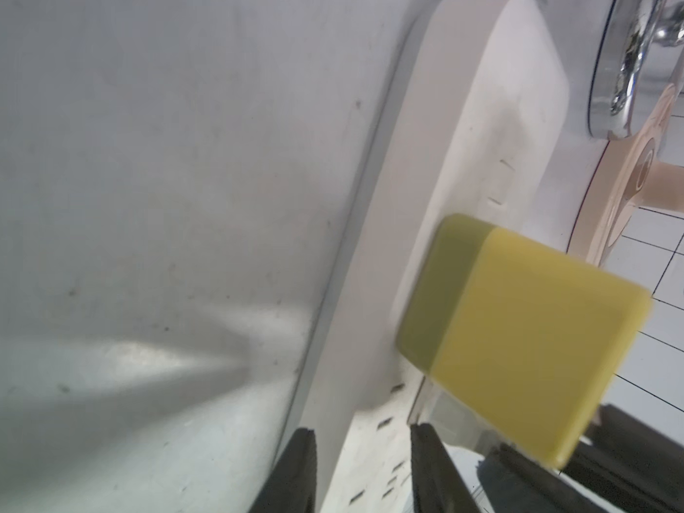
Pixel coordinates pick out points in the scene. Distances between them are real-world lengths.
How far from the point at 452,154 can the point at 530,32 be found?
3.8cm

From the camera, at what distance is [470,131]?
0.255 feet

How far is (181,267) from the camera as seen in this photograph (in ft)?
0.23

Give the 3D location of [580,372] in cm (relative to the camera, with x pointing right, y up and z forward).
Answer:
(5.0, -2.3, 6.8)

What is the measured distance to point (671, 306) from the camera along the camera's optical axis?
0.55 metres

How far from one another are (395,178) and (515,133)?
4.1 cm

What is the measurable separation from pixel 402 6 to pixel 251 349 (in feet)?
0.32

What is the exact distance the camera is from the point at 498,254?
0.07 metres

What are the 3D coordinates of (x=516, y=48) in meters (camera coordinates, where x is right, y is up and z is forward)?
(0.043, 0.048, 0.079)

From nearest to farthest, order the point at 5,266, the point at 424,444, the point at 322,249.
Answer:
the point at 5,266
the point at 424,444
the point at 322,249

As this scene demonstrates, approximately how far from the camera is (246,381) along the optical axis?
0.10m

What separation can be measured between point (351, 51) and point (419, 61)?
1.7 centimetres

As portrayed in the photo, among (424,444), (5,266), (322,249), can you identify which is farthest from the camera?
(322,249)

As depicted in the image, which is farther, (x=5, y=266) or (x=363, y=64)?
(x=363, y=64)

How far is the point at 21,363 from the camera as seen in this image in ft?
0.19

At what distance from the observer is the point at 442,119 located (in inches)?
3.00

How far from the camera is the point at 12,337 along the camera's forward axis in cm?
5.7

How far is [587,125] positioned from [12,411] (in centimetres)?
32.5

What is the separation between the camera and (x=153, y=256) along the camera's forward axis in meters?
0.07

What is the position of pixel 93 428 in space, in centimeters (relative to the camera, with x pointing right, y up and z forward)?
(-5.4, -3.5, 7.3)

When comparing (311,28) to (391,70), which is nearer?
(311,28)

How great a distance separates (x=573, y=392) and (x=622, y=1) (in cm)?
23.4
